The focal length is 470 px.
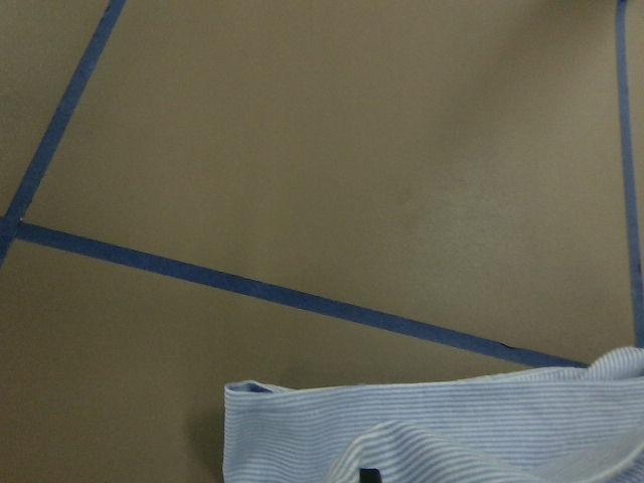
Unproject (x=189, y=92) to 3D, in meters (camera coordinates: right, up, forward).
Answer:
(-0.083, 0.095, 0.291)

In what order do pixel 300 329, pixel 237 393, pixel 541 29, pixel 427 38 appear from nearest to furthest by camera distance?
pixel 237 393 < pixel 300 329 < pixel 427 38 < pixel 541 29

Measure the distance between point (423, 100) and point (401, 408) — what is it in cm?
20.3

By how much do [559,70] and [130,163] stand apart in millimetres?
319

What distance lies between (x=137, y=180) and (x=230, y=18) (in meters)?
0.133

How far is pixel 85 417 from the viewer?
0.740ft

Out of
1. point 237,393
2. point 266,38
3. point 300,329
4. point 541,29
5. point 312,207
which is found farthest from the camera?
point 541,29

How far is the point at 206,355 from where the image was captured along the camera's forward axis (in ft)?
0.805

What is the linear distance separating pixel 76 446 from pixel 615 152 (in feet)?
1.277

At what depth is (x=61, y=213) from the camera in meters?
0.253

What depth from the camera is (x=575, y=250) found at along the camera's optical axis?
30.8cm

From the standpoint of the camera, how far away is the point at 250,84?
0.989ft

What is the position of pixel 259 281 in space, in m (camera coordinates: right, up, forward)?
(-0.035, -0.021, 0.262)

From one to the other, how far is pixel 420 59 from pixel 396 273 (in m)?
0.162

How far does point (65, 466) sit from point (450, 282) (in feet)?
0.731

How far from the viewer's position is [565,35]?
14.71 inches

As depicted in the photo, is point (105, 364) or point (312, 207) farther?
point (312, 207)

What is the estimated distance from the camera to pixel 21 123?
0.266 meters

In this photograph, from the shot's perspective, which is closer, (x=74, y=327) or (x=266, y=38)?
(x=74, y=327)

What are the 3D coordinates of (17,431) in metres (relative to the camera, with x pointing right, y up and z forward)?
(-0.140, -0.086, 0.214)

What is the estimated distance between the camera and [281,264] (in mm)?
266

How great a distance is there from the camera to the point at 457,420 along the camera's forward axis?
0.258m

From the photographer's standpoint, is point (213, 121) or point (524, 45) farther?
point (524, 45)
